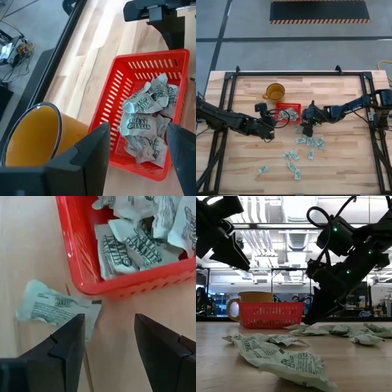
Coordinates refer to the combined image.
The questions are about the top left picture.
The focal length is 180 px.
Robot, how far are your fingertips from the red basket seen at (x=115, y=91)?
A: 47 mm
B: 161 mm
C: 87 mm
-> B
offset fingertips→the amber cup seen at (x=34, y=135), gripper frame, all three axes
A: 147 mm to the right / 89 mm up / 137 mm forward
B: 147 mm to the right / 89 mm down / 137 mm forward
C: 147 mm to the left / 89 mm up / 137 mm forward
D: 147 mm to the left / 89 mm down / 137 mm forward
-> D
